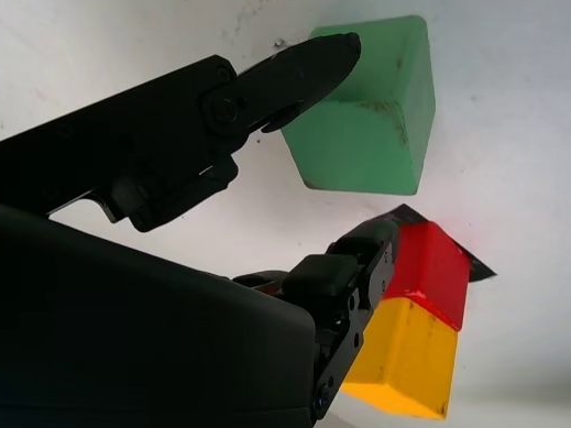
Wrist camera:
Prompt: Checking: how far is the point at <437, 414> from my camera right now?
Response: The depth is 22.9 cm.

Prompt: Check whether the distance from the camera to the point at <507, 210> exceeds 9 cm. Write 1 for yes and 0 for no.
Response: 1

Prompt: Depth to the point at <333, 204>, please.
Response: I'd estimate 28.2 cm.

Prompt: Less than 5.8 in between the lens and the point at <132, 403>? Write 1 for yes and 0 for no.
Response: 1

